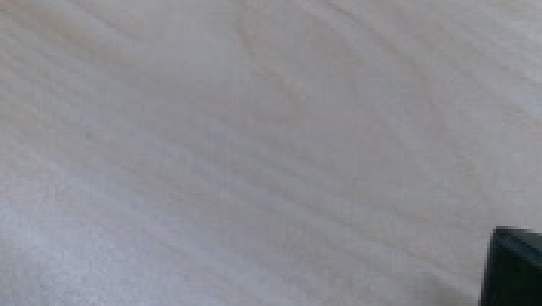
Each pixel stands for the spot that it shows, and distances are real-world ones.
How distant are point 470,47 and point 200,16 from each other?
0.052 meters

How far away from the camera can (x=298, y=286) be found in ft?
0.353

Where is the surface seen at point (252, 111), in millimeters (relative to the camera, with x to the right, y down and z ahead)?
(-4, -7, 123)

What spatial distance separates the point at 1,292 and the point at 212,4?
7.0cm

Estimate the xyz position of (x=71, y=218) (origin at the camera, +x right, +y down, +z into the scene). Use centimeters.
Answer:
(-3.3, 1.1, 10.7)

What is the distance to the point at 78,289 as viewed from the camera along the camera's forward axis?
3.96 inches

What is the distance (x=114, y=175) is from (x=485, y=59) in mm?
74

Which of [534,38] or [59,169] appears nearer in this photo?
[59,169]

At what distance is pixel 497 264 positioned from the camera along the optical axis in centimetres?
8.9

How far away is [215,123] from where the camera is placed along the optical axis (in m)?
0.121

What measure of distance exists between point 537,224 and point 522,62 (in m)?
0.034

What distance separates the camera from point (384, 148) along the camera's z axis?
0.124 meters

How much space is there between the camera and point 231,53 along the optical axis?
5.09 inches

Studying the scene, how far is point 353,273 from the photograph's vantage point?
110 mm

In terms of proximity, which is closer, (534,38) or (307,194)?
(307,194)

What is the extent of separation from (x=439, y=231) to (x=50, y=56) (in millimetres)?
76

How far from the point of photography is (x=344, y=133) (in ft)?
0.407

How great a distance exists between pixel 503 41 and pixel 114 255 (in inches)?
3.39

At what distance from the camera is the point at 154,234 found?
0.354 ft

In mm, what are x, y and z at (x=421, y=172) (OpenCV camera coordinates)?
(25, 4, 122)

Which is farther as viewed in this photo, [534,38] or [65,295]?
[534,38]
